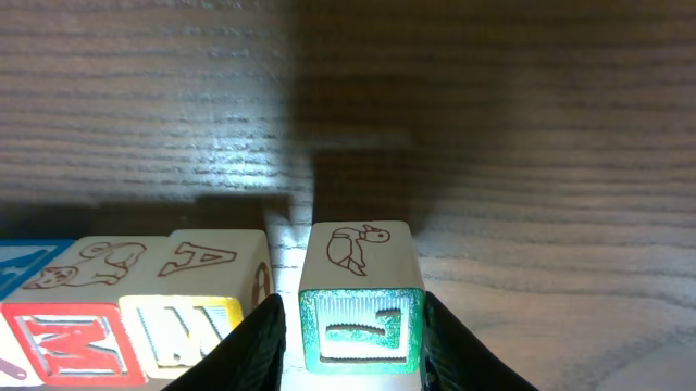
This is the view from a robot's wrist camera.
The lateral correction needed for the yellow block seen at <196, 325> is to the left.
The distance from the fingertips to the green block seen at <359, 325> is 11 mm.
